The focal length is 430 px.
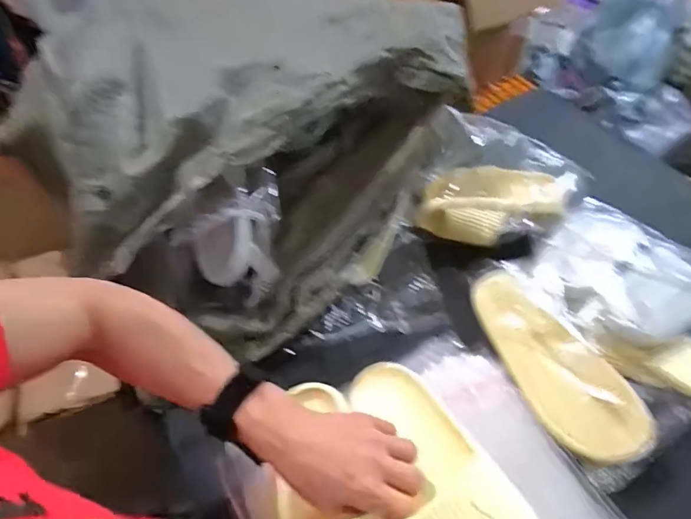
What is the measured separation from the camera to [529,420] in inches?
19.95

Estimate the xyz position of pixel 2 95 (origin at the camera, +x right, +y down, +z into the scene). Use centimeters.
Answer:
(-102.7, -48.9, 129.3)

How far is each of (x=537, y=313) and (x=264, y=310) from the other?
36.4cm

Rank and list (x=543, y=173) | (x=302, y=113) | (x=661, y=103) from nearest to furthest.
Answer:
(x=302, y=113) < (x=543, y=173) < (x=661, y=103)

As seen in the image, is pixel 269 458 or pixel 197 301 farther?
pixel 197 301

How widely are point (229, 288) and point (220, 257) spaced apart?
0.202 ft

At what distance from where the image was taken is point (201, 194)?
50.3cm

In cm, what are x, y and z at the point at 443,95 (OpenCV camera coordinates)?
(16.1, -26.9, 70.9)

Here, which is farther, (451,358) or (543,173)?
(543,173)

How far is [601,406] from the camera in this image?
1.648 ft

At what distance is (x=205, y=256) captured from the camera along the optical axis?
1.662 ft

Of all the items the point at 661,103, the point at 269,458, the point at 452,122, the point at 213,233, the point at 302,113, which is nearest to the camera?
the point at 269,458

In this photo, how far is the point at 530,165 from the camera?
0.715 meters

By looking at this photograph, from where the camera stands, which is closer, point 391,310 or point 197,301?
point 197,301

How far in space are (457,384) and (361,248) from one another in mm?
235

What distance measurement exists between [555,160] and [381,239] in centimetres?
32.1

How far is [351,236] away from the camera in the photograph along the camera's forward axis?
62.7 centimetres

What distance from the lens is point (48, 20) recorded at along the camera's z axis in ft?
4.305

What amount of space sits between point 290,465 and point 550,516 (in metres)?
0.308

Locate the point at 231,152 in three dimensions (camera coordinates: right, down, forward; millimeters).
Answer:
(-137, -128, 519)

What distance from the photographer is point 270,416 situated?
1.089 feet

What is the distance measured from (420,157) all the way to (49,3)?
1.277 m

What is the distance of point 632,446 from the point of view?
0.477m
